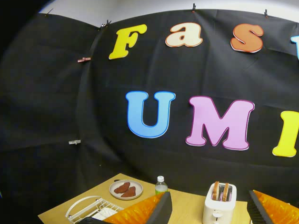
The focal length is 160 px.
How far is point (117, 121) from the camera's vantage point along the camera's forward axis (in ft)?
3.579

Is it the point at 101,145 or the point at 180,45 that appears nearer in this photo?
the point at 180,45

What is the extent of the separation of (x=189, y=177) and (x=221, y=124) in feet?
1.402

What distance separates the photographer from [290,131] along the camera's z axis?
60.2 centimetres

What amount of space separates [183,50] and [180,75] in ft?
0.661

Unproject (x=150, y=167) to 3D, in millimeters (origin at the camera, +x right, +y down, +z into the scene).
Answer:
(-15, 413, 981)

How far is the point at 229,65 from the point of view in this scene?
78.5cm

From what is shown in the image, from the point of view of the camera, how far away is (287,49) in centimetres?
61.4

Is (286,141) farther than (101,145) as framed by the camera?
No

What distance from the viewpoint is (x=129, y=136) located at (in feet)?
3.426

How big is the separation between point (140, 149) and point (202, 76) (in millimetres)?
652

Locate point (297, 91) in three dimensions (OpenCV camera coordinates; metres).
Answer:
(0.810, -0.183, 0.590)

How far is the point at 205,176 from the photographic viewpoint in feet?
2.675

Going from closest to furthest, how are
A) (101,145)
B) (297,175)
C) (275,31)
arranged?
1. (297,175)
2. (275,31)
3. (101,145)

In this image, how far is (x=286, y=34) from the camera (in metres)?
0.614

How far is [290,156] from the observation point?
0.590 m

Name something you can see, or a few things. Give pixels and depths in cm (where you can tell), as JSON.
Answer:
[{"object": "white toaster", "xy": [219, 207], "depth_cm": 43.6}, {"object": "wooden table", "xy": [189, 221], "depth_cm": 52.4}, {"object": "small bottle", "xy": [161, 185], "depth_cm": 64.0}, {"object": "white wire dish rack", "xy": [87, 208]}]

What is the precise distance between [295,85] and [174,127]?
2.633 feet
